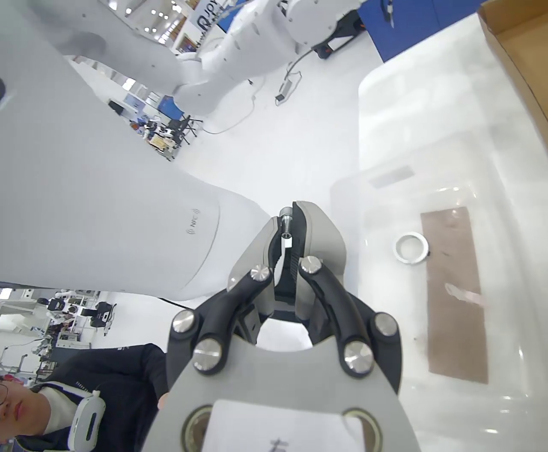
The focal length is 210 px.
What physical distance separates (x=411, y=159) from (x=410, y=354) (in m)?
0.259

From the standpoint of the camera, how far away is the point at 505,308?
21.7 centimetres

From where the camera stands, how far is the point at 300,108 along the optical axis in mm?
2326

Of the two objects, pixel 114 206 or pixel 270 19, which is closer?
pixel 114 206

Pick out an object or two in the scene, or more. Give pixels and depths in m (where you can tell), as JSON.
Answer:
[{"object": "white ring", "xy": [411, 247]}, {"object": "clear plastic tray", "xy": [343, 188]}, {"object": "small metal bolt", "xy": [286, 233]}, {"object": "sheet", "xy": [455, 337], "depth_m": 0.239}]

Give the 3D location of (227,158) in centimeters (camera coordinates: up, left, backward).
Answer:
(91.6, 78.3, -311.5)

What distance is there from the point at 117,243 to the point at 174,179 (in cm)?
11.2

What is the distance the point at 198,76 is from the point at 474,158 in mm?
518

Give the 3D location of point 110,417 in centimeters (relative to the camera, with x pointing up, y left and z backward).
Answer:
(-68.5, 58.6, -61.0)

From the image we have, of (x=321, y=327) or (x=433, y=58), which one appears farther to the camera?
(x=433, y=58)

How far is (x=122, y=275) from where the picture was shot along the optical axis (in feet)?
0.845

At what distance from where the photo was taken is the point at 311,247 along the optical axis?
0.102 meters

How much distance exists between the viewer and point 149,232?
0.260 meters

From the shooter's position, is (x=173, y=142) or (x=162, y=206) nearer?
(x=162, y=206)

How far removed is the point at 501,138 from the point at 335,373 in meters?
0.408

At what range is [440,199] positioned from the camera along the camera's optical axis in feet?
1.002

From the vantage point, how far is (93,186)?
7.89 inches

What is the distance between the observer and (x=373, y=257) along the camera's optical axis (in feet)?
1.120
